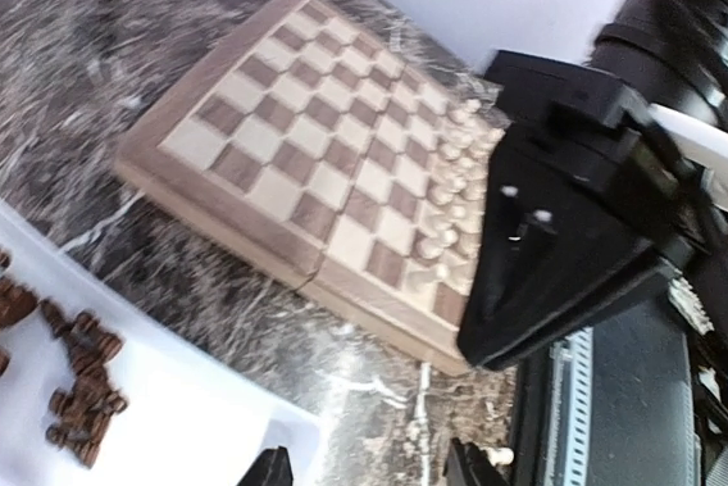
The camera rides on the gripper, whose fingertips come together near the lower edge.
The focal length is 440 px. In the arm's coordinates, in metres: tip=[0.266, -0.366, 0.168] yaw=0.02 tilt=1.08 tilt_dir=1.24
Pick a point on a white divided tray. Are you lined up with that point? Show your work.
White divided tray: at (198, 422)
Spot straight below the gripper: (213, 465)
Offset right in the image ~ -0.010 m
Offset up in the image ~ 0.022 m
Image right, in the arm's axes = (cos(yaw), sin(yaw)) = (cos(0.02), sin(0.02)) = (1.000, 0.020)
Image up, in the arm's axes = (-sin(yaw), cos(yaw)) = (-0.020, 1.000)
Move = offset right * image right + offset up * image up = -0.010 * (1.000, 0.020) + 0.022 * (-0.020, 1.000) = (-0.010, 0.022) m
Goal = tip + move = (0.266, -0.366) + (-0.010, 0.022) = (0.256, -0.344) m
Distance to move = sqrt((-0.010)**2 + 0.022**2) = 0.024 m
Lined up (within 0.02 m)? 0.024 >= 0.02, so no
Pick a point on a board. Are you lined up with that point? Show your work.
Board: at (303, 148)
Spot straight below the gripper: (213, 465)
Offset right in the image ~ 0.029 m
Offset up in the image ~ 0.209 m
Image right, in the arm's axes = (cos(yaw), sin(yaw)) = (cos(0.02), sin(0.02)) = (1.000, 0.020)
Image up, in the arm's axes = (-sin(yaw), cos(yaw)) = (-0.020, 1.000)
Move = offset right * image right + offset up * image up = 0.029 * (1.000, 0.020) + 0.209 * (-0.020, 1.000) = (0.025, 0.210) m
Goal = tip + move = (0.266, -0.366) + (0.025, 0.210) = (0.291, -0.156) m
Distance to move = sqrt(0.025**2 + 0.210**2) = 0.211 m
Lined up (within 0.02 m)? 0.211 >= 0.02, so no
